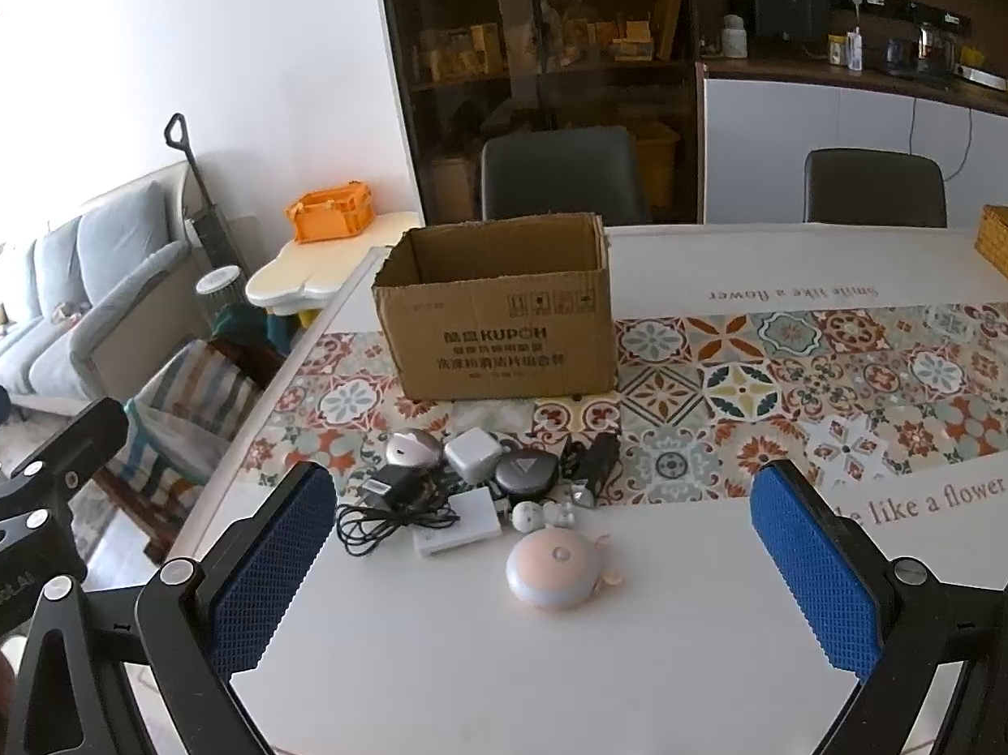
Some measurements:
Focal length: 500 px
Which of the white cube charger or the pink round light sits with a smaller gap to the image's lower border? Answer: the pink round light
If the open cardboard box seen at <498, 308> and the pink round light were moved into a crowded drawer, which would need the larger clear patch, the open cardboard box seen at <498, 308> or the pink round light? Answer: the open cardboard box
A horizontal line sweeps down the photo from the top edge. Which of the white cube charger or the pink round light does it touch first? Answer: the white cube charger
